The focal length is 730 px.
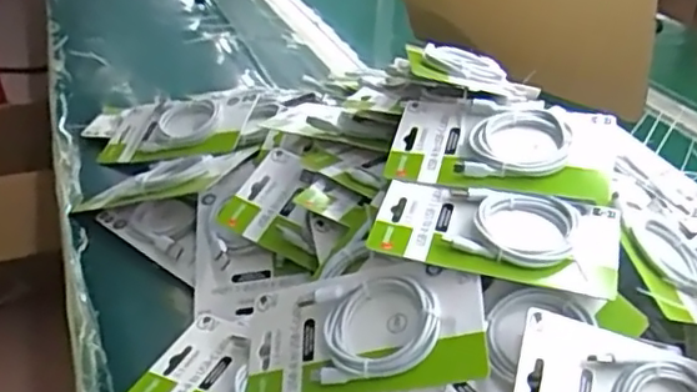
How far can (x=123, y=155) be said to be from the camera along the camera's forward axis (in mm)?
915

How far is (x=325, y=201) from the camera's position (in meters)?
0.639

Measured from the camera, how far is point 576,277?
511 mm

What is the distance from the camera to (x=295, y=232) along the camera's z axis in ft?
2.096

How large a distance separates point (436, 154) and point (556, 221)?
0.115 m

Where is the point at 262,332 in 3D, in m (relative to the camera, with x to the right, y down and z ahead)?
(-0.064, 0.104, 0.557)

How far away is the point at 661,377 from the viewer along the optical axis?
0.467 meters

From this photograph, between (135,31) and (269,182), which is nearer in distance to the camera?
(269,182)

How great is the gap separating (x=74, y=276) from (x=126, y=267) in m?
0.053

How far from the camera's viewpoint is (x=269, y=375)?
0.530m

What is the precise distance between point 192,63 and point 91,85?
243mm

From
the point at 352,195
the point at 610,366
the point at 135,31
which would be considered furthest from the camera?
the point at 135,31

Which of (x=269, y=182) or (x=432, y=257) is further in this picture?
(x=269, y=182)

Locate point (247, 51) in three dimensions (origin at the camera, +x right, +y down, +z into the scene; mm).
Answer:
(-166, -242, 1280)

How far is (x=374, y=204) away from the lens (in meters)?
0.611

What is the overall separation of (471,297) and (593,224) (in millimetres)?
121

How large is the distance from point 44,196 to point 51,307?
0.990 feet

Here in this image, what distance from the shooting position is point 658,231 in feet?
1.868

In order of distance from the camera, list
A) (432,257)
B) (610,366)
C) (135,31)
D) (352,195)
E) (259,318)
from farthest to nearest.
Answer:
(135,31)
(352,195)
(259,318)
(432,257)
(610,366)

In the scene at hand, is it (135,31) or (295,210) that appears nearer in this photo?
(295,210)

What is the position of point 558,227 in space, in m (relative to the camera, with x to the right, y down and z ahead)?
(0.158, 0.024, 0.532)

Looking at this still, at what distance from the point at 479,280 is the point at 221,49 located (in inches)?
39.15

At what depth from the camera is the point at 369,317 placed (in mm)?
522
